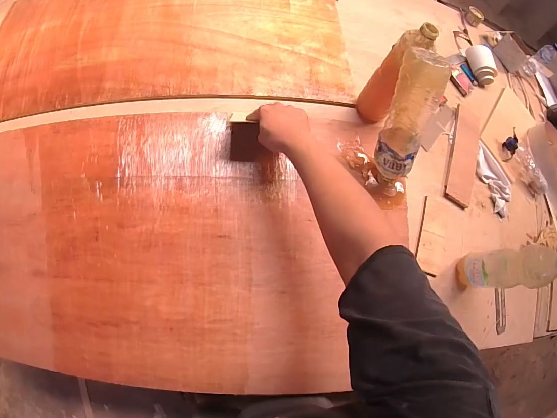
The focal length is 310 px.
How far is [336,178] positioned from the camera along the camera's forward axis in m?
0.434

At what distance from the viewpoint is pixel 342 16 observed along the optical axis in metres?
0.789

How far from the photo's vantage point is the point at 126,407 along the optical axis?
3.850ft

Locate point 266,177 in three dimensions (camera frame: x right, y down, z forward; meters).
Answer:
(-0.023, -0.066, 0.649)

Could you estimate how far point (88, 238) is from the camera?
56.9 centimetres

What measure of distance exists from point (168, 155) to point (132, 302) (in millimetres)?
318

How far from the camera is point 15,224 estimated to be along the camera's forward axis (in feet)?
1.756

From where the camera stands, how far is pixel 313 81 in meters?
0.717

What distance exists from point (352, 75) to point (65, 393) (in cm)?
182.8

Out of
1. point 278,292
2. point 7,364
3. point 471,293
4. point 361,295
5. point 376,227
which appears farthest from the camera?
point 7,364

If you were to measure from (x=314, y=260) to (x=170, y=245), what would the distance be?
0.959 ft

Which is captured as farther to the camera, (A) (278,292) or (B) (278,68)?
(B) (278,68)

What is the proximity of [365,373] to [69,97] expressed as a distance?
839mm

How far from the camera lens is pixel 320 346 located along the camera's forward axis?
591 mm

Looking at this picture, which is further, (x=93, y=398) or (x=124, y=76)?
(x=93, y=398)

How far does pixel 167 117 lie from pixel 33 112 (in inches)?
15.52

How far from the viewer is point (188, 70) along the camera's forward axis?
2.234 feet

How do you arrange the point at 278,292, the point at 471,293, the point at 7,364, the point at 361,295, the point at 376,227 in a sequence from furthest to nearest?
the point at 7,364 > the point at 471,293 > the point at 278,292 > the point at 376,227 > the point at 361,295

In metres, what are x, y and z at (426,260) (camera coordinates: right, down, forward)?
(0.356, 0.112, 0.675)

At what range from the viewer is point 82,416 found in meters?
1.098

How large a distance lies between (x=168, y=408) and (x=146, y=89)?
54.89 inches

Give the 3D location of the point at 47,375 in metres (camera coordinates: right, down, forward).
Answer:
(-1.153, 0.827, 1.084)

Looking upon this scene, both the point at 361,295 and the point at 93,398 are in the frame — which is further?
the point at 93,398
